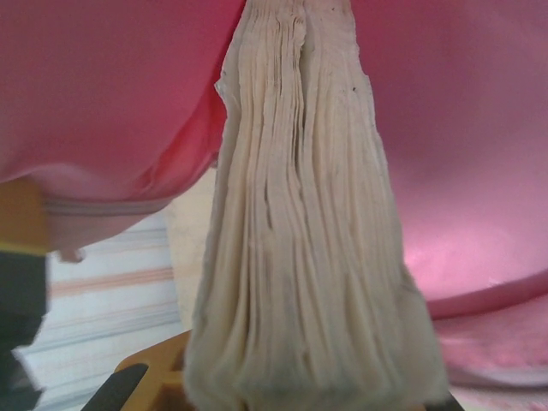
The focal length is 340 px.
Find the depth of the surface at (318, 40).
Close to 0.079 m.
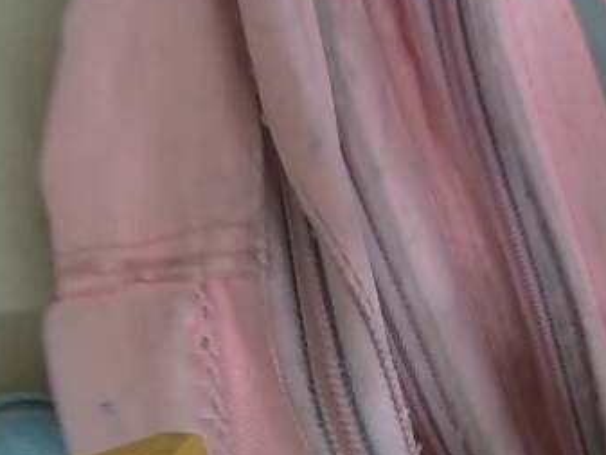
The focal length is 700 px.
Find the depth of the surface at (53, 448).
Close to 0.154 m.
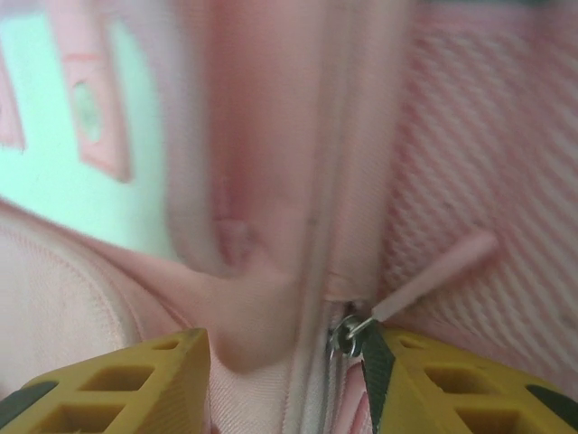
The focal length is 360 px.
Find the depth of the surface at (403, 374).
Close to 0.067 m.
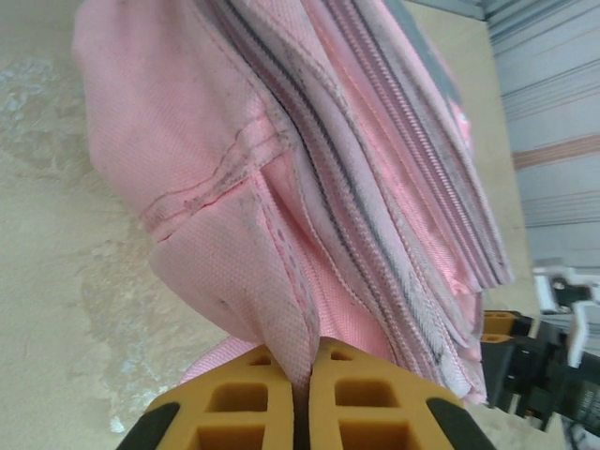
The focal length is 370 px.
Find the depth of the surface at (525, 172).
Close to 0.637 m.
